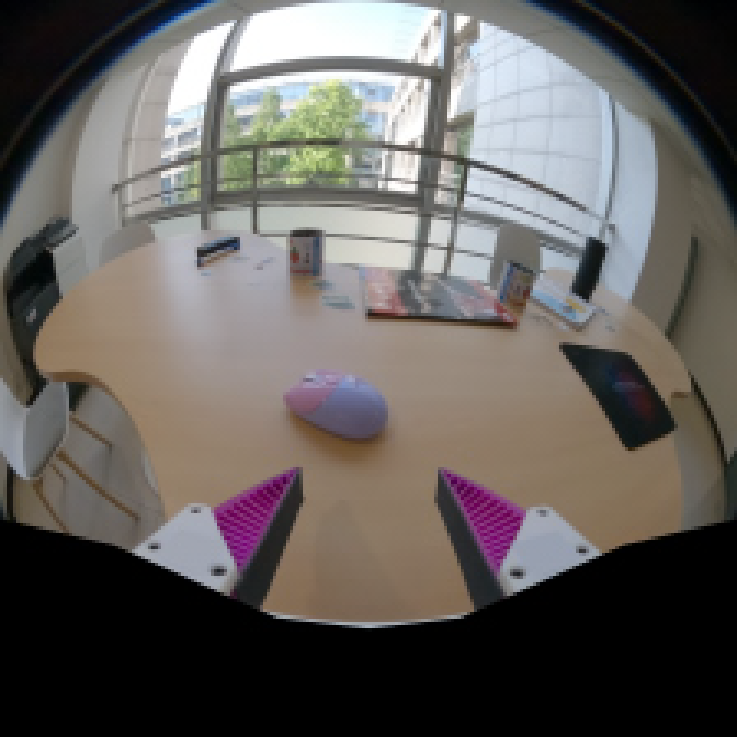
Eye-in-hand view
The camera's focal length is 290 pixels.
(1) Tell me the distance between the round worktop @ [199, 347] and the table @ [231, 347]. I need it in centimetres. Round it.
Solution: about 5 centimetres
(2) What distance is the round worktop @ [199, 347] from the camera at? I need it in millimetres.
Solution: about 342 millimetres
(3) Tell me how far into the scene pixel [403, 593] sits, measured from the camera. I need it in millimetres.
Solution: about 156 millimetres
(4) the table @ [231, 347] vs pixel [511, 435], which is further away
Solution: the table @ [231, 347]
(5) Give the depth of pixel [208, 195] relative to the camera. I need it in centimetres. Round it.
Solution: about 151 centimetres
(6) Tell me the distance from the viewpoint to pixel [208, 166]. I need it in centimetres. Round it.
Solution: about 135 centimetres
